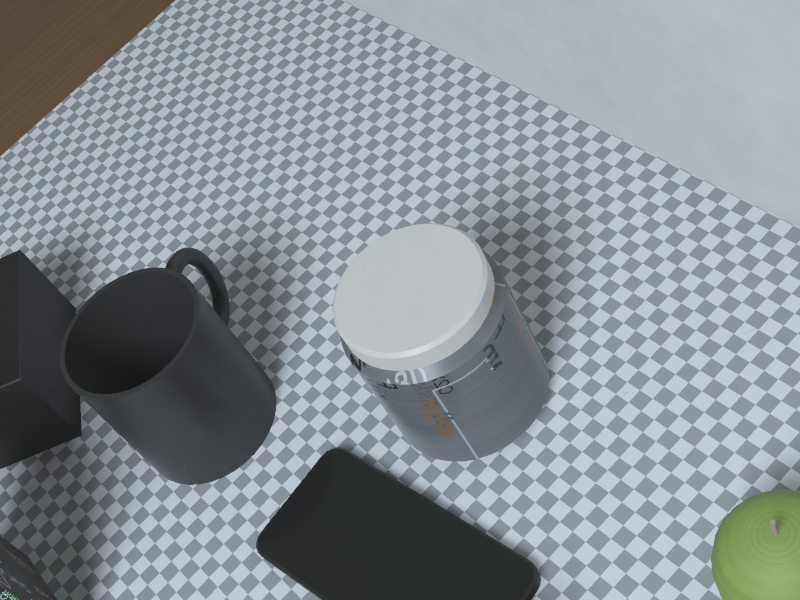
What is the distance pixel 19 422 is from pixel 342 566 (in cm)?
23.7

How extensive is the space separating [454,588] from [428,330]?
0.131 meters

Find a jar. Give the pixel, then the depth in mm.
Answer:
(441, 342), 632 mm

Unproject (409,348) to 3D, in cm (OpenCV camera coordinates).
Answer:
(0.5, 2.3, 63.4)

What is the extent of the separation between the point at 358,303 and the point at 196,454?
5.89 inches

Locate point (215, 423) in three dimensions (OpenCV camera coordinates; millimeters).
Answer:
(-102, 68, 735)

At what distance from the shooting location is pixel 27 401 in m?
0.791

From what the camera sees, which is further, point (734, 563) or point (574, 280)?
point (574, 280)

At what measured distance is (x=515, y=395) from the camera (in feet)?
2.234

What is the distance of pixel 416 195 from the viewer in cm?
84.0

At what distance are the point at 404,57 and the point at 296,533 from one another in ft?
1.193

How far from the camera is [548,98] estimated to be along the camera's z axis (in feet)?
2.759

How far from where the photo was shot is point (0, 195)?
100.0 centimetres

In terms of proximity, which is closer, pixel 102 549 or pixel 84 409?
pixel 102 549

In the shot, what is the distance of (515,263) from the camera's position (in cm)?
77.8

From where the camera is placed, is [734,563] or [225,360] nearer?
[734,563]

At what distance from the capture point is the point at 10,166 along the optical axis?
1016 millimetres

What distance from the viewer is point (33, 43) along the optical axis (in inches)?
109.39

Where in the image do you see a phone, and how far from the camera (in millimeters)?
[385,541], 691 millimeters
